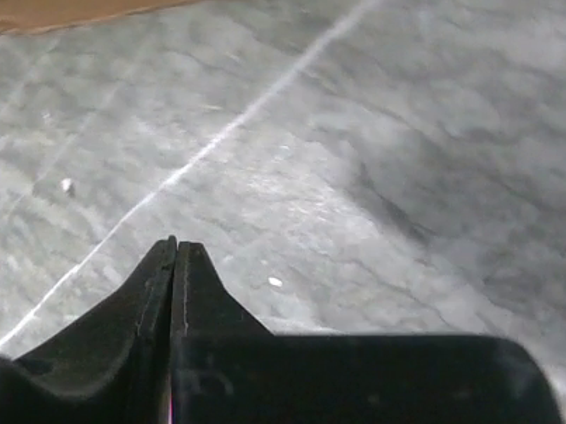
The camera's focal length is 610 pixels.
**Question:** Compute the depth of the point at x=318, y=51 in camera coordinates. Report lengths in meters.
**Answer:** 0.177 meters

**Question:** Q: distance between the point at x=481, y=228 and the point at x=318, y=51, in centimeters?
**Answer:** 6.6 centimeters

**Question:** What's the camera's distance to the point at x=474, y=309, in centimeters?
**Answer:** 17.2 centimeters

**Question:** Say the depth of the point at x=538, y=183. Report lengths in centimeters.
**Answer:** 15.8 centimeters

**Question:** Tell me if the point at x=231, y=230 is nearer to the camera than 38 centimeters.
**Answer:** yes

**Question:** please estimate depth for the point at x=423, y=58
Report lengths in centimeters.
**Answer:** 16.4 centimeters

